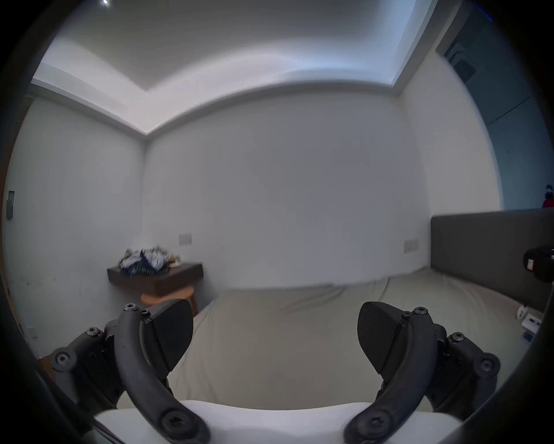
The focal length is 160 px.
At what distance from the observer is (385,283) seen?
3.650 feet

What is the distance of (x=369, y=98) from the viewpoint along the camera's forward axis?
1.230 m

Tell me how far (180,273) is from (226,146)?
1227mm

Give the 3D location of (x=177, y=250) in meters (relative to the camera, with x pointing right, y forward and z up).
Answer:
(-1.062, 1.526, -0.294)

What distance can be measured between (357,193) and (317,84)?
3.773ft

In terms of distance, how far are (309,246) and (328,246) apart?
0.156 meters

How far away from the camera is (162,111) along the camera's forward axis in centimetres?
148.0

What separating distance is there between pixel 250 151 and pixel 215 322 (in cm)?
138.8

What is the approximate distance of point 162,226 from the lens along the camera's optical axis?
1559 mm

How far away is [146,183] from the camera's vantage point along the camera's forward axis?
5.301ft

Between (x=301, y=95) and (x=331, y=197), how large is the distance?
1.106 meters

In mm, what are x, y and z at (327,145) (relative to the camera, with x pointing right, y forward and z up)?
(439, 1308, 683)

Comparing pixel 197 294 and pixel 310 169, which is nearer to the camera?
pixel 310 169

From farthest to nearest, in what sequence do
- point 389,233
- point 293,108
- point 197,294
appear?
point 197,294
point 293,108
point 389,233

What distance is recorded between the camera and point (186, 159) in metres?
1.514

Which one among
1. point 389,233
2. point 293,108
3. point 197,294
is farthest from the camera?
point 197,294

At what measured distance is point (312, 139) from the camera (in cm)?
132.6

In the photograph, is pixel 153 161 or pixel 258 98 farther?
pixel 153 161

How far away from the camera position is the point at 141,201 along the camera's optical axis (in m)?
1.614

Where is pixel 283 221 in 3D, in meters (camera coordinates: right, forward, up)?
(0.053, 1.360, 0.015)

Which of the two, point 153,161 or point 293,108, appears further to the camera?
point 153,161

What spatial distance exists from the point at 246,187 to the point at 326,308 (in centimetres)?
114.4

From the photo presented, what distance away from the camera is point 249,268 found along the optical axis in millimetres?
1402
